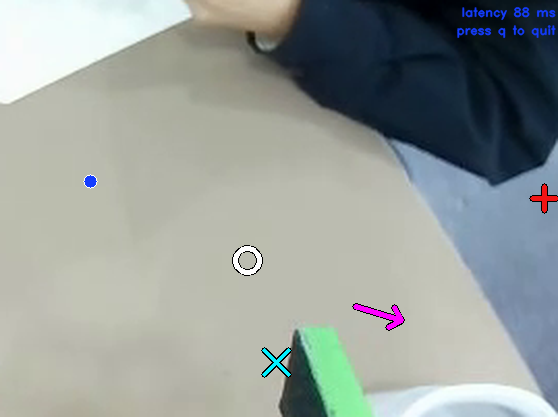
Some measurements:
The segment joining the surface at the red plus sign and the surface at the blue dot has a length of 1.373 meters.
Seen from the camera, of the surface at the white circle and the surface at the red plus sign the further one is the surface at the red plus sign.
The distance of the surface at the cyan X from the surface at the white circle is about 0.077 meters.
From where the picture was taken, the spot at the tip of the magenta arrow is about 0.564 meters away.
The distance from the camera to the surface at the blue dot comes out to 0.534 meters.
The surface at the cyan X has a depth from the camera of 0.534 meters.
